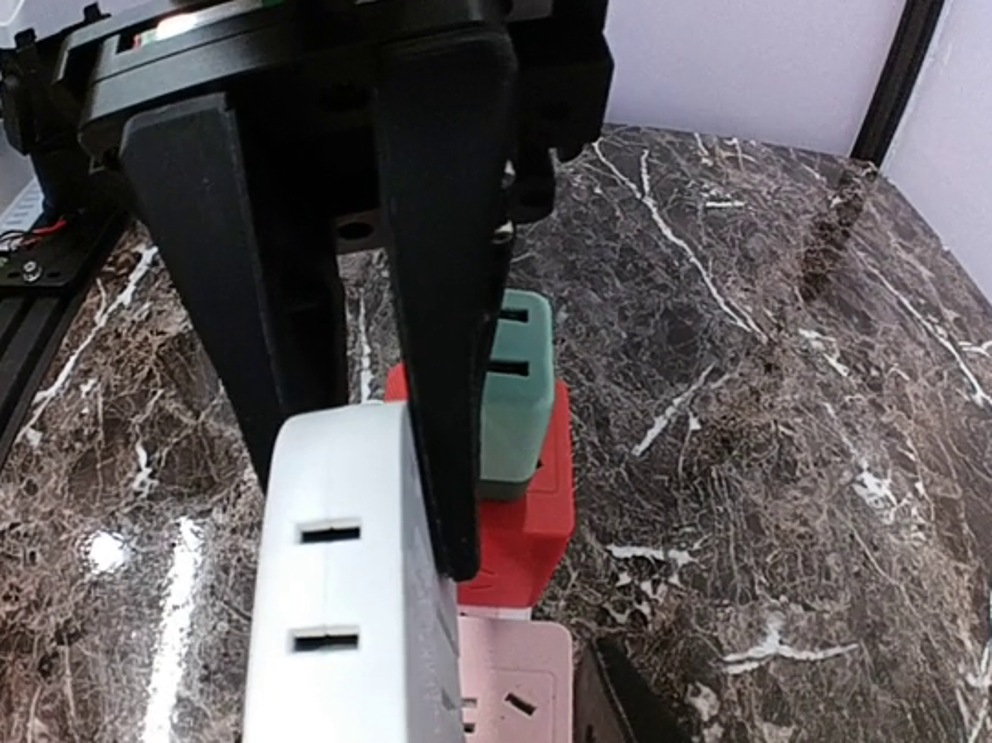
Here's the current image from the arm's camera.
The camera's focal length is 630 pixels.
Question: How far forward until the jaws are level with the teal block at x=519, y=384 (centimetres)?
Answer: approximately 6.5 centimetres

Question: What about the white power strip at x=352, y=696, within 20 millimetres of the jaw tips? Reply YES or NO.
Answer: NO

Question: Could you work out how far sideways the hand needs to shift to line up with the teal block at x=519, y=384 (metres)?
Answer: right 0.013 metres

